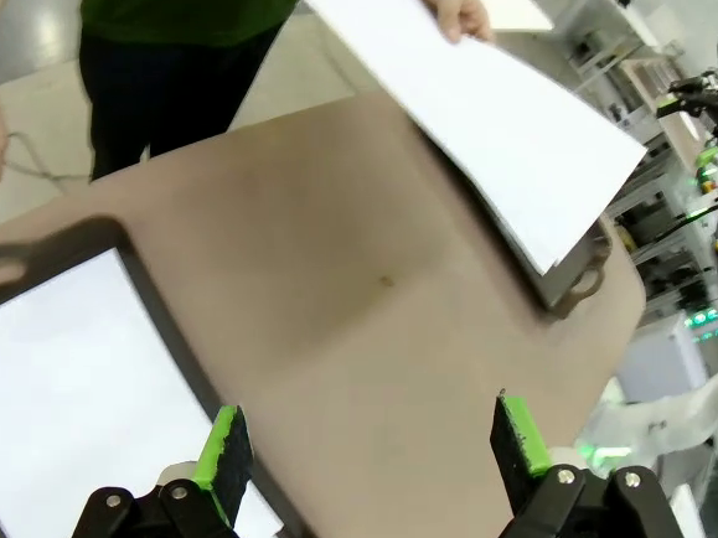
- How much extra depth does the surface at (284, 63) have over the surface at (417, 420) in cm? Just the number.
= 132.4
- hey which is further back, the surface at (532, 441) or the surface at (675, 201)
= surface at (675, 201)
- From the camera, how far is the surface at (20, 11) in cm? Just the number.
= 126.9
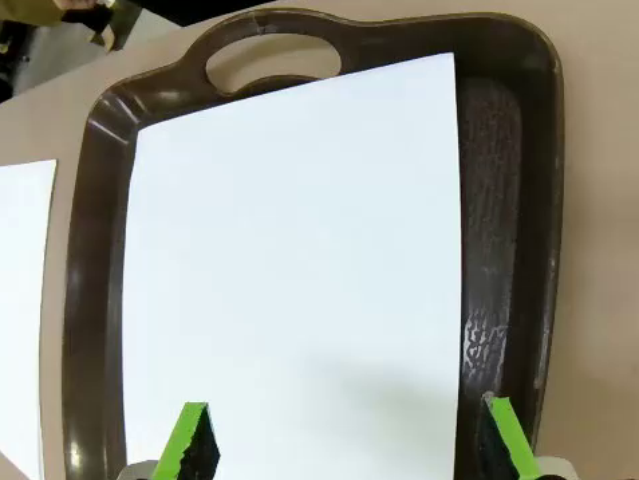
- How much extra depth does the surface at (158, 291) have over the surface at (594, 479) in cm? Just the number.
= 12.0
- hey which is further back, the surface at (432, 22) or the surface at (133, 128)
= surface at (133, 128)
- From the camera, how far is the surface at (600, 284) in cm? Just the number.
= 16.3
